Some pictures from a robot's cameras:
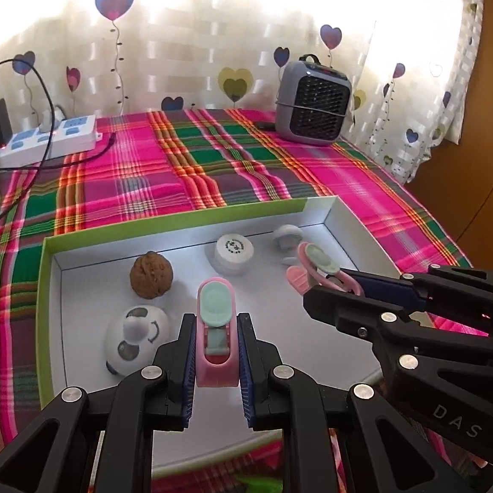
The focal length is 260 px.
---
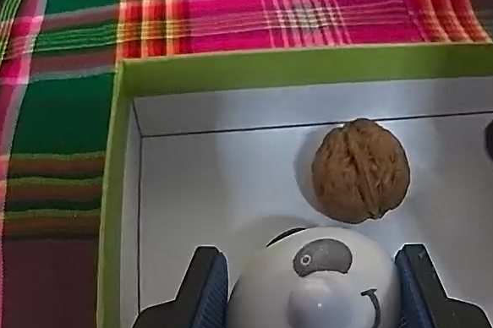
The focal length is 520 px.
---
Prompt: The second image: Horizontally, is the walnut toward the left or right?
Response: right

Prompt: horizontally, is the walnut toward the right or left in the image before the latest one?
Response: left

